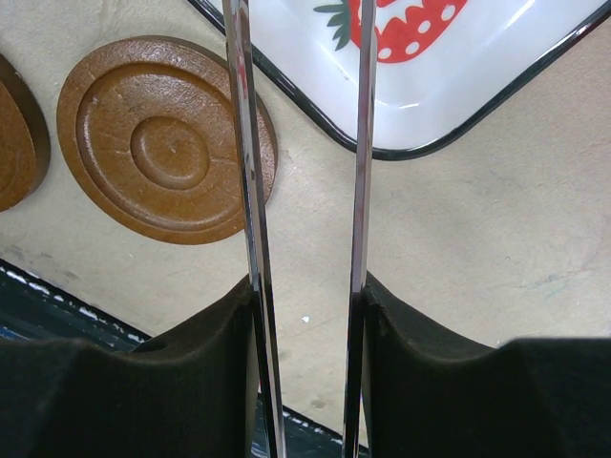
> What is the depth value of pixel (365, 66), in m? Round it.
0.17 m.
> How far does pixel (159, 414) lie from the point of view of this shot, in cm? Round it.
5 cm.
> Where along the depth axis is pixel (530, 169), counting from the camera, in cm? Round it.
20 cm.
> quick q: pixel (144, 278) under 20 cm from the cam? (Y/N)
N.
